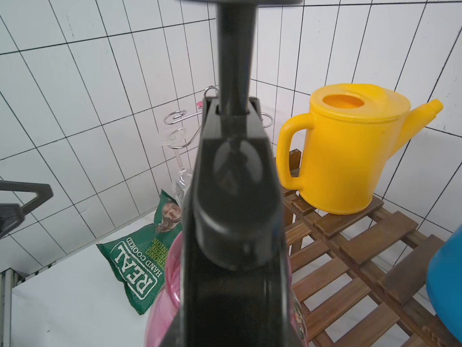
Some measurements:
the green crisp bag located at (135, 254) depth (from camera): 51.7 cm
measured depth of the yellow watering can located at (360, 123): 20.9 cm
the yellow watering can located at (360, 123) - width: 9.9 cm
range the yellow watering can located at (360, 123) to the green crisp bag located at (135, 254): 50.5 cm
